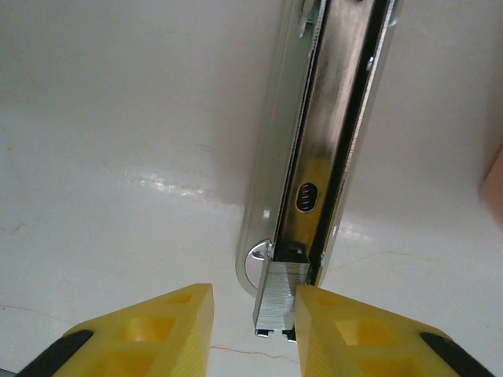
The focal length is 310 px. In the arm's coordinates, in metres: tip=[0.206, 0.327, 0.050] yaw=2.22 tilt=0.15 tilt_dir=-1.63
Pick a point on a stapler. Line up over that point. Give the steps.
Stapler: pixel (334, 118)
Where the gripper would land: (255, 290)
Gap right in the picture ≈ 0.020 m
Gap up in the picture ≈ 0.054 m
Picture right, in the arm's axes = (cos(yaw), sin(yaw)) = (cos(2.22), sin(2.22)) = (-0.605, 0.797)
Picture up, in the arm's axes = (-sin(yaw), cos(yaw)) = (-0.797, -0.605)
Move = gap right × picture right + gap up × picture up = 0.020 × (-0.605, 0.797) + 0.054 × (-0.797, -0.605) = (-0.055, -0.017) m
Target = tip + move = (0.206, 0.327) + (-0.055, -0.017) = (0.151, 0.310) m
Distance to move = √((-0.055)² + (-0.017)²) = 0.058 m
Lined up before the move (within 0.02 m)? 0.058 ≥ 0.02, so no
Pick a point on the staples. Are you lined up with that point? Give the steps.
Staples: pixel (277, 309)
Where the gripper would land: (255, 290)
Gap right in the picture ≈ 0.007 m
Gap up in the picture ≈ -0.007 m
Picture right, in the arm's axes = (cos(yaw), sin(yaw)) = (cos(2.22), sin(2.22)) = (-0.605, 0.797)
Picture up, in the arm's axes = (-sin(yaw), cos(yaw)) = (-0.797, -0.605)
Move = gap right × picture right + gap up × picture up = 0.007 × (-0.605, 0.797) + (-0.007) × (-0.797, -0.605) = (0.001, 0.010) m
Target = tip + move = (0.206, 0.327) + (0.001, 0.010) = (0.207, 0.337) m
Distance to move = √(0.001² + 0.010²) = 0.010 m
Lined up (within 0.02 m)? 0.010 < 0.02, so yes
